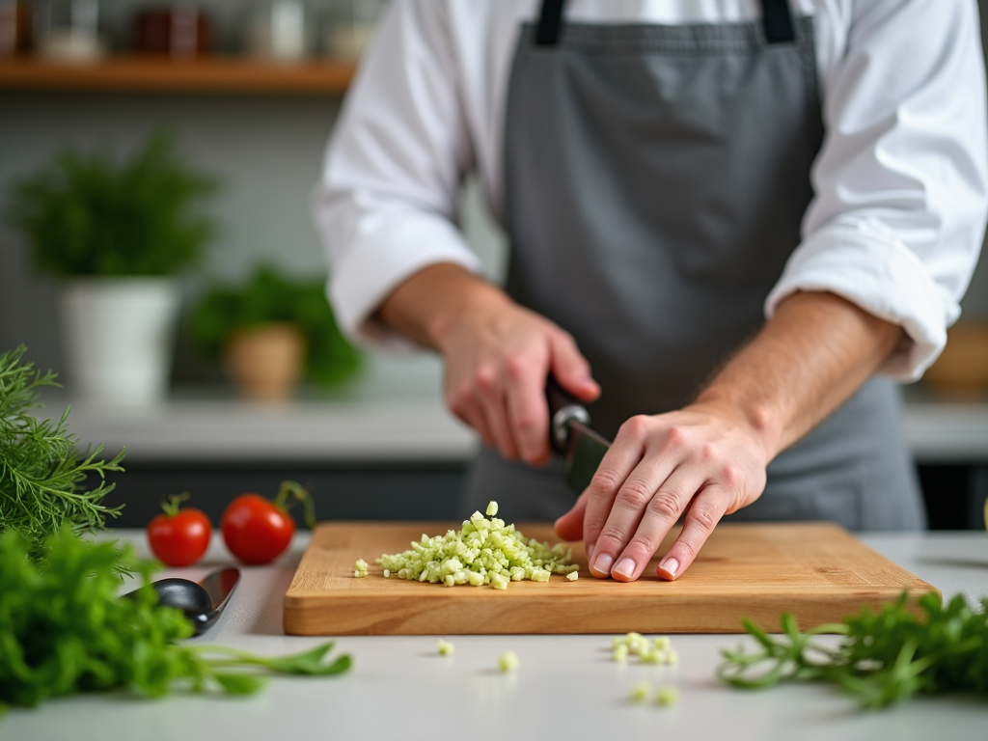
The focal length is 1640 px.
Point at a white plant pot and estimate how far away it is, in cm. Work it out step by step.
Location: (120, 338)
Edge pixels: (117, 403), (123, 278)
Size in the image = √((123 − 117)² + (403 − 278)²) = 125 px
Actual size ≈ 15.1 cm
Depth = focal length × actual size / size in the image = 1640 × 15.1 / 125 = 198.1 cm
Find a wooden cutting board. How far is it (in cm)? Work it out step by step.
Location: (586, 601)
Edge pixels: (285, 595), (921, 581)
Size in the image = √((921 − 285)² + (595 − 581)²) = 636 px
Actual size ≈ 35.0 cm
Depth = focal length × actual size / size in the image = 1640 × 35.0 / 636 = 90.3 cm
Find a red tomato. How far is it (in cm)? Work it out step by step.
Location: (261, 524)
Edge pixels: (228, 547), (309, 493)
Size in the image = √((309 − 228)² + (547 − 493)²) = 97 px
Actual size ≈ 6.3 cm
Depth = focal length × actual size / size in the image = 1640 × 6.3 / 97 = 106.5 cm
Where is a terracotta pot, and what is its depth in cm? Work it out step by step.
Location: (265, 361)
Edge pixels: (240, 395), (295, 326)
Size in the image = √((295 − 240)² + (395 − 326)²) = 88 px
Actual size ≈ 10.8 cm
Depth = focal length × actual size / size in the image = 1640 × 10.8 / 88 = 201.3 cm
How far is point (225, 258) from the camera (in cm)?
222.2
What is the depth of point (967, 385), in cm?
204.3
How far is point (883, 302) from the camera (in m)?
1.07
